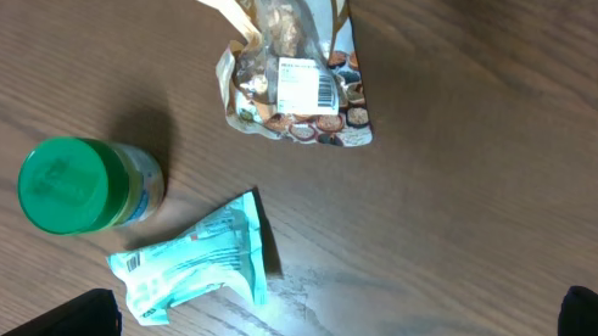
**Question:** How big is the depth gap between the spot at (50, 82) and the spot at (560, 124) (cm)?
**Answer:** 5.4 cm behind.

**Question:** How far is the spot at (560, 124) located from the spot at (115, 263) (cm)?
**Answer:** 36.9 cm

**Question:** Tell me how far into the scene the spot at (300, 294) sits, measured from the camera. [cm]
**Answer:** 32.1 cm, roughly.

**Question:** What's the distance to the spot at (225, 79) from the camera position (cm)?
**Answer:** About 28.7 cm.

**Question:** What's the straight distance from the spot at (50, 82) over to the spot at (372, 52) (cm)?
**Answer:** Best guess: 28.5 cm.

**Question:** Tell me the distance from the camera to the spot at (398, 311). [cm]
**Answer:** 31.1 cm from the camera.

